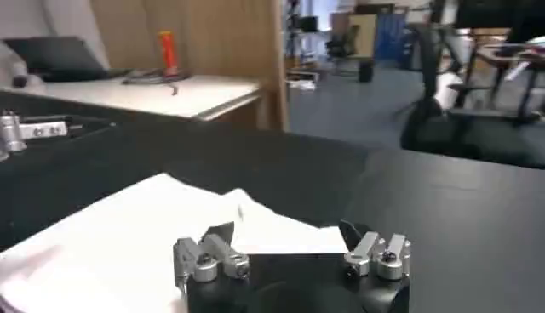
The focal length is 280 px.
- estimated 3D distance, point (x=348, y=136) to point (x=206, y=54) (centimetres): 181
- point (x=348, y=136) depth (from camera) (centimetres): 290
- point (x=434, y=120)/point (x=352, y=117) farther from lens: point (x=352, y=117)
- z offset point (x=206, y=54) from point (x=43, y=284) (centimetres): 129
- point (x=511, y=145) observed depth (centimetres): 134
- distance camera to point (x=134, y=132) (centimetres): 67
